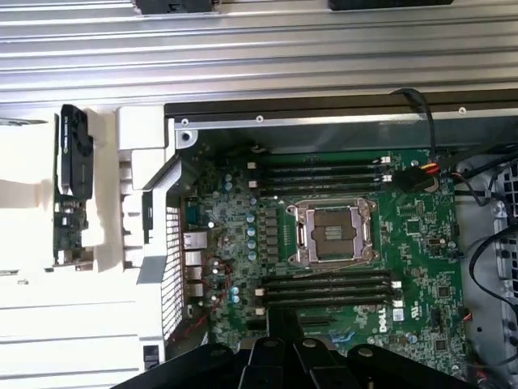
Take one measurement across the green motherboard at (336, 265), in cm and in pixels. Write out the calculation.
Real span ≈ 25.9 cm
Opposite edges: (231, 269), (457, 262)
Span in the image = √((457 - 231)² + (269 - 262)²) = 226 px
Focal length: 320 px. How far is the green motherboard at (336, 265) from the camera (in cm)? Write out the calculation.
Depth = focal length · real span / span in the image = 320 · 25.9 / 226 = 36.7 cm
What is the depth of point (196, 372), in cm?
8.9
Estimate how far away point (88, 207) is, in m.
0.363
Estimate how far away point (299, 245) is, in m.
0.358
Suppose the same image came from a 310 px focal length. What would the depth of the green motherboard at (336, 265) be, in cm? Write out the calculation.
Depth = focal length · real span / span in the image = 310 · 25.9 / 226 = 35.5 cm
